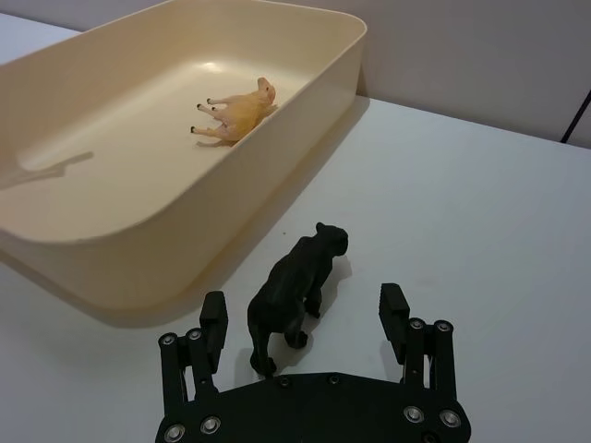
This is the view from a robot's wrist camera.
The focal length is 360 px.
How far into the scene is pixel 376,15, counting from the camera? Roughly 36.2 cm
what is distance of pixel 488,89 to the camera Roughly 35.7 cm
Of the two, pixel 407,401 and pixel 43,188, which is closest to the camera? Pixel 407,401
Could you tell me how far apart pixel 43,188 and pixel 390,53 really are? Roughly 35.9 cm
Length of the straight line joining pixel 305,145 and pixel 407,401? Roughly 23.7 cm
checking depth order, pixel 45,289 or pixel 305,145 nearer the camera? Pixel 45,289
